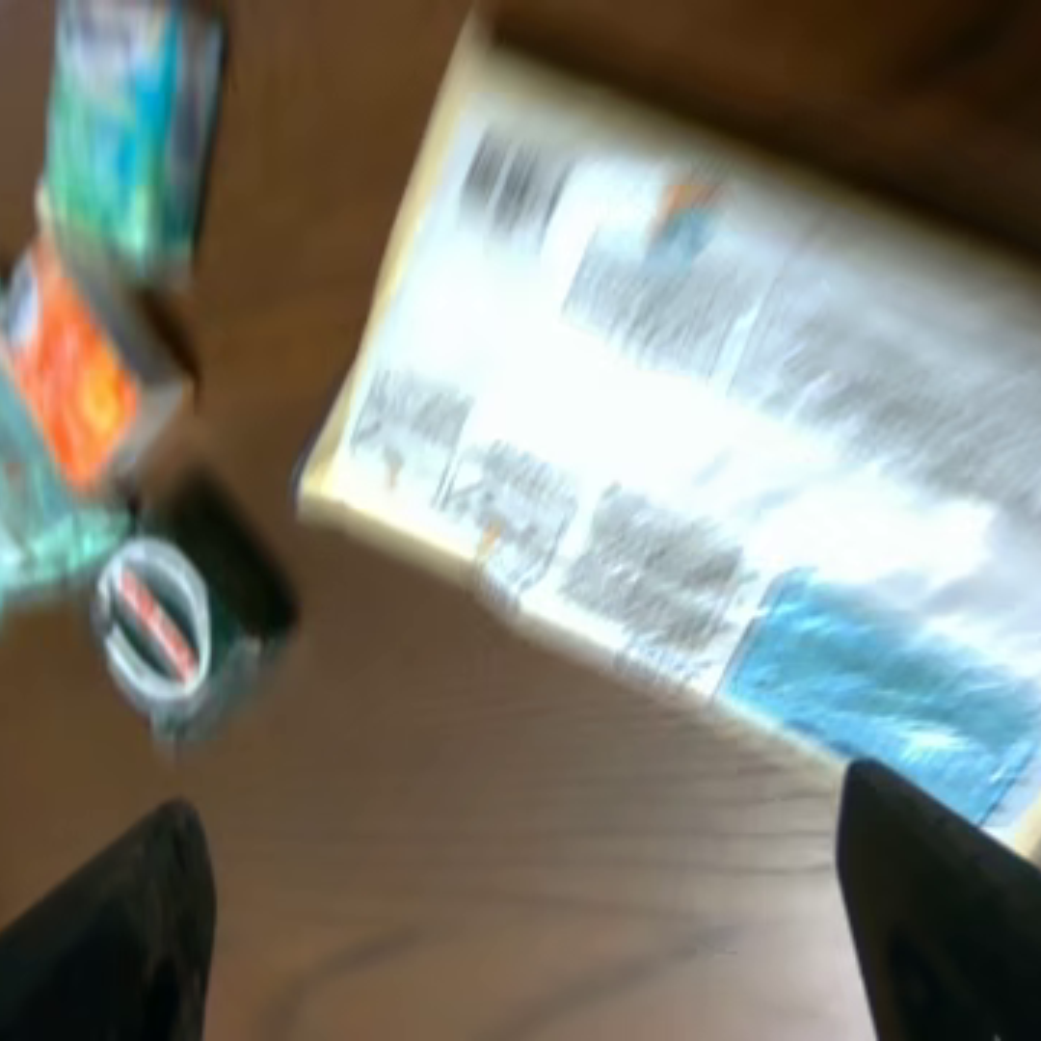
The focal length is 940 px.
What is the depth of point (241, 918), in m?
0.351
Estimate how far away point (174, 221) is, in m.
0.306
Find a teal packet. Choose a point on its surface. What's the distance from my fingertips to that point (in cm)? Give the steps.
Where the fingertips would meet: pixel (495, 861), depth ≈ 9.5 cm
Teal packet: pixel (137, 85), depth ≈ 28.6 cm
Forward = object depth − fingertip depth = 28.6 − 9.5 = 19.1 cm
Right of the fingertips ≈ -11.0 cm
Down from the fingertips ≈ -16.7 cm
Distance = √(forward² + right² + down²) = √(19.1² + (-11.0)² + (-16.7)²) = 27.7 cm
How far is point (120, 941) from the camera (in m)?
0.074
